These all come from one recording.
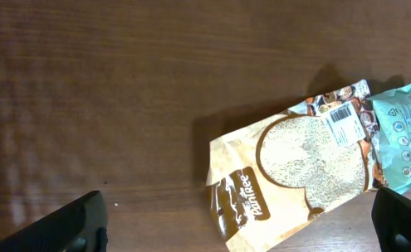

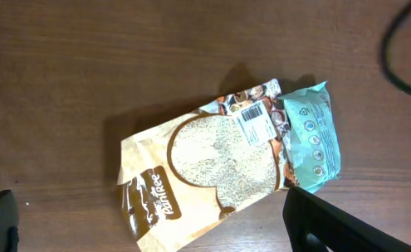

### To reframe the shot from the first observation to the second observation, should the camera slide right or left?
right

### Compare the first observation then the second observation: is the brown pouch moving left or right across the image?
left

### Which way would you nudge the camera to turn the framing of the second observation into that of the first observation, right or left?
left

